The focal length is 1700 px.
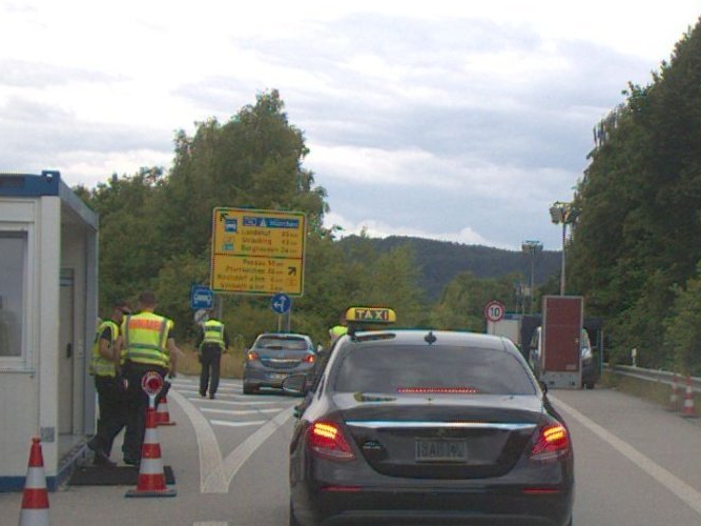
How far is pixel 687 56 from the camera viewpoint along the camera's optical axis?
5077 centimetres

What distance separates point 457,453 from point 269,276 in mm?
51642

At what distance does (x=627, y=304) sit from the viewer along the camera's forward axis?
220 ft

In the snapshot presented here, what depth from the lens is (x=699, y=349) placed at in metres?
34.9

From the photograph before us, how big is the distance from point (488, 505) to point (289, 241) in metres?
51.9

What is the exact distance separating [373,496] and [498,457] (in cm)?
77

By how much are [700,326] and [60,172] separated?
21042 mm

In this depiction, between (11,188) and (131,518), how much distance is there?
3.67 meters

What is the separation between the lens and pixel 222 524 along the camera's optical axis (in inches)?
517

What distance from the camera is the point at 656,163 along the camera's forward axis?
52161mm

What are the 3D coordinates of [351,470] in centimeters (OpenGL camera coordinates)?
(1, -117, -1004)

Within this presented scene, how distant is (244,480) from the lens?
16974mm

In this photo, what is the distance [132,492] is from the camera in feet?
50.9

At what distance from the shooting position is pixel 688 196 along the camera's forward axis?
50874 millimetres

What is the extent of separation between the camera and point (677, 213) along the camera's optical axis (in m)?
51.3

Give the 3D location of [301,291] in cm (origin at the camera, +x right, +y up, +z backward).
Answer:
(-177, -99, -6175)

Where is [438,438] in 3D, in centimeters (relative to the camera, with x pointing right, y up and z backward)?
(53, -99, -1008)
